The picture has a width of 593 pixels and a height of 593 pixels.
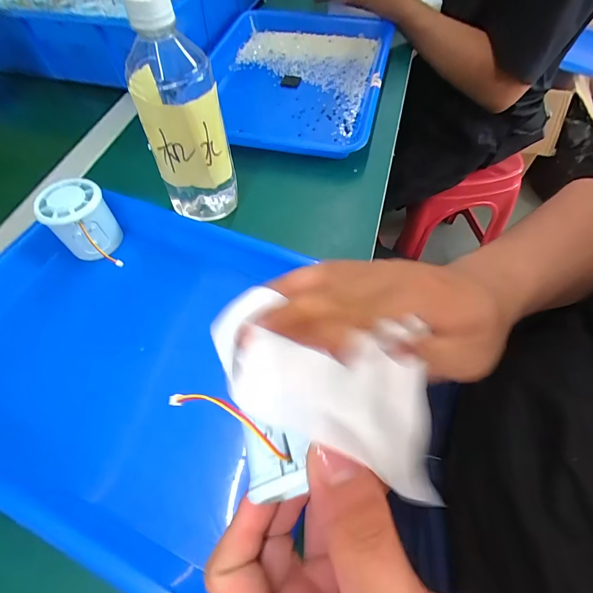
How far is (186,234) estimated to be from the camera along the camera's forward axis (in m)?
0.34

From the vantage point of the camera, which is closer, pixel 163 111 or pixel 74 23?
pixel 163 111

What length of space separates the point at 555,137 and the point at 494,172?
0.47m

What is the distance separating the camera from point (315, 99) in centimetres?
47.3

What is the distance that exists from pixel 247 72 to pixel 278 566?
578mm

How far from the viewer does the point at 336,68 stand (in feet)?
1.70

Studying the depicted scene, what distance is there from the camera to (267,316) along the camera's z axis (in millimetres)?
152

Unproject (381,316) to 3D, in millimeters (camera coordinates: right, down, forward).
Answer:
(40, 9, 161)

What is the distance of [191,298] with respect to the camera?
0.33m

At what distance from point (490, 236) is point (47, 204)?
98.9 centimetres

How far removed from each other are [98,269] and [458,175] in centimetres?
75.2

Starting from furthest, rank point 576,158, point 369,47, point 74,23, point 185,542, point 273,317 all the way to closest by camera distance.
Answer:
point 576,158, point 369,47, point 74,23, point 185,542, point 273,317

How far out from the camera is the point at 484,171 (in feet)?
2.62

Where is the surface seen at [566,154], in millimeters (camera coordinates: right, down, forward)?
(1008, -532, 1291)

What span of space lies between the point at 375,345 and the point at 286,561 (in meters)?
0.11

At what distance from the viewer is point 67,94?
0.58 m

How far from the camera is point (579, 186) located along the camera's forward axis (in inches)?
12.16

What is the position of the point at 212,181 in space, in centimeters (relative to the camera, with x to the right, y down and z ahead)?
(-7.8, -10.8, 32.4)

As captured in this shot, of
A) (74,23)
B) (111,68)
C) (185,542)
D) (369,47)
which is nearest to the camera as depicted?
(185,542)

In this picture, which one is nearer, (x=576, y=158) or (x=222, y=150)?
(x=222, y=150)

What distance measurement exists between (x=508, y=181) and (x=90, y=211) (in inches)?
34.52

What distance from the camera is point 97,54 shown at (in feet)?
1.47

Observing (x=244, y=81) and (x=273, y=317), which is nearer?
(x=273, y=317)
